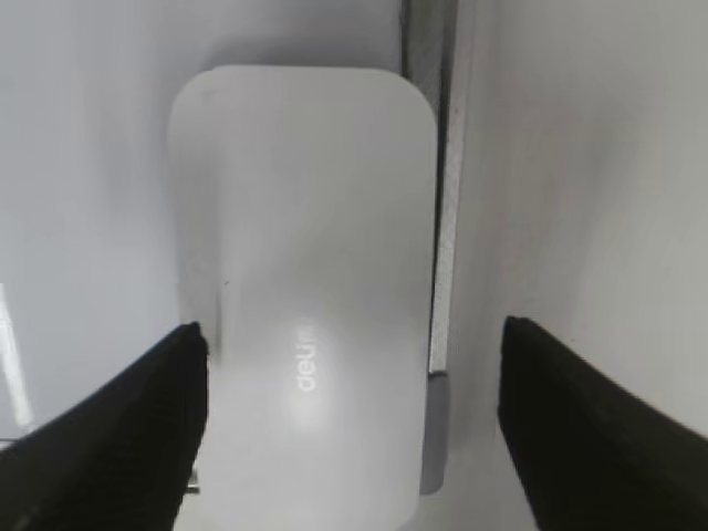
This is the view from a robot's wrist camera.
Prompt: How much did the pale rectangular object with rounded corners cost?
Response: Can't tell from the photo.

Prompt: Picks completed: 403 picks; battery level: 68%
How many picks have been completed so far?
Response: 403 picks

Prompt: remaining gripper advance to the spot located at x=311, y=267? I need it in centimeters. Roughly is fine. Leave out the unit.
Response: 2

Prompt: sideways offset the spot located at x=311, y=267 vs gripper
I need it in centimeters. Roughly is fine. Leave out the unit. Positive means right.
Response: -1

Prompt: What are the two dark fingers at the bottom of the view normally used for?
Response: They are normally used to grasp and pick up objects.

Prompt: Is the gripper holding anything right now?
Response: No, it doesn't seem to be.

